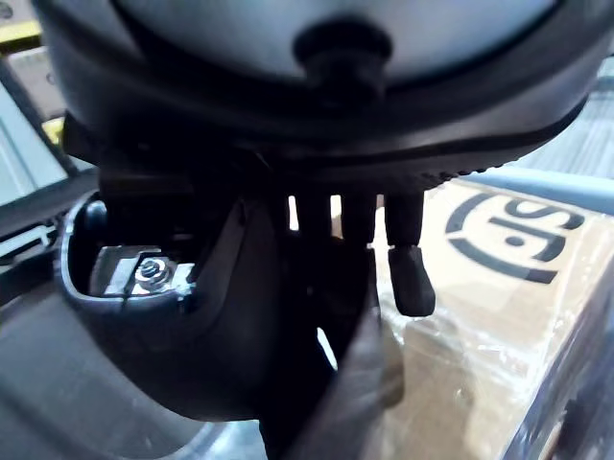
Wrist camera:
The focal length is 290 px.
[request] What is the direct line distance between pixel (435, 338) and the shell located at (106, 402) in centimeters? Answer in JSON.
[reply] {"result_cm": 18.7}
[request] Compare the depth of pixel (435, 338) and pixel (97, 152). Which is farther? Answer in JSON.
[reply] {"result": "pixel (435, 338)"}
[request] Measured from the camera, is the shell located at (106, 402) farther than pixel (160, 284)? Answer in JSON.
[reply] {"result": true}
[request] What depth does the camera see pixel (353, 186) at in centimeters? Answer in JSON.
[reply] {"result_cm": 6.8}
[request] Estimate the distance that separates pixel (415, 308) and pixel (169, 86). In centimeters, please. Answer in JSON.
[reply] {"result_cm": 9.0}
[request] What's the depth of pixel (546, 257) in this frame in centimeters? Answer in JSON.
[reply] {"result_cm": 16.1}
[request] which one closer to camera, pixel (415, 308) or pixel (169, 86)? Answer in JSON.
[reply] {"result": "pixel (169, 86)"}
